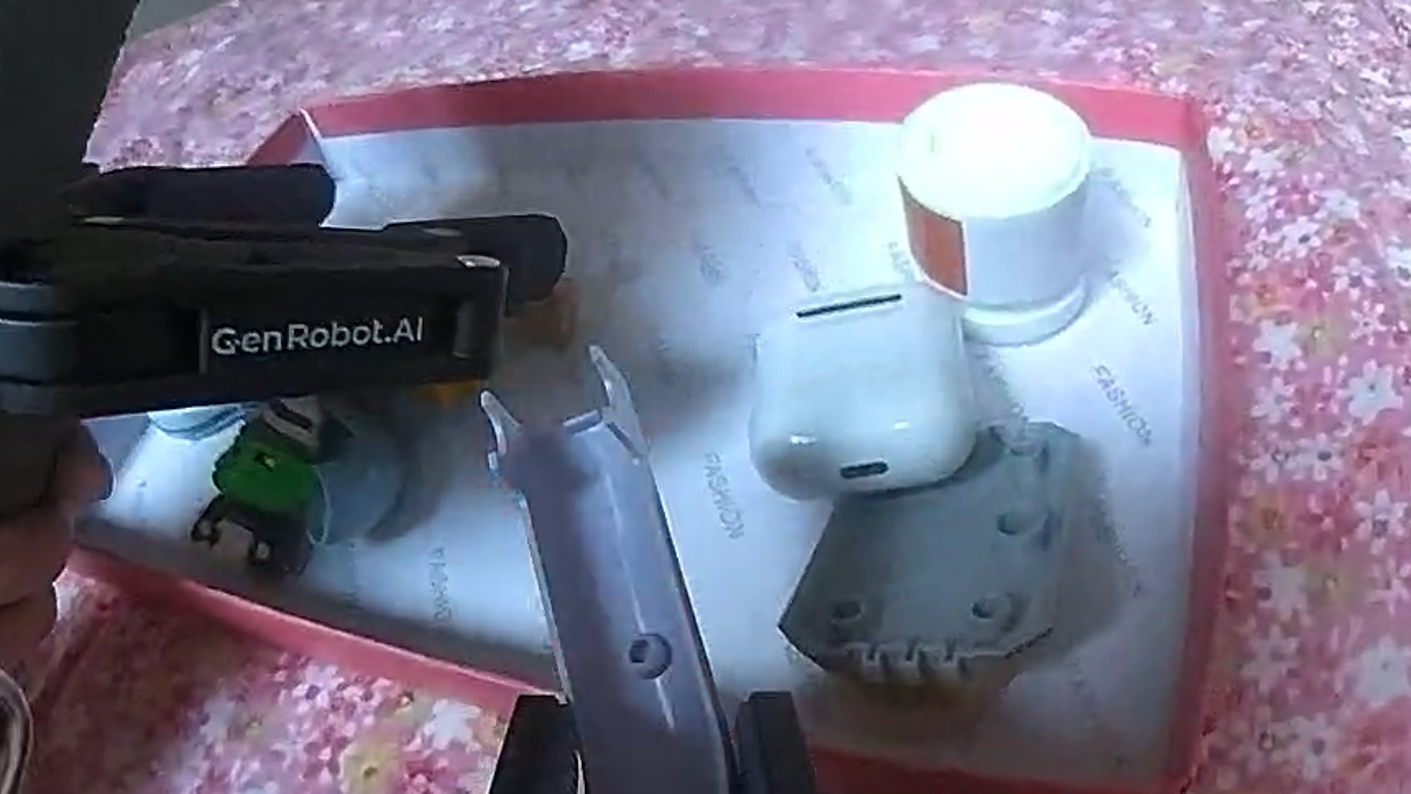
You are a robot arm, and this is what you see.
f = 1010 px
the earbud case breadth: 4.3 cm
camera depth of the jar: 18.5 cm
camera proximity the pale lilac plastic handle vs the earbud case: The pale lilac plastic handle
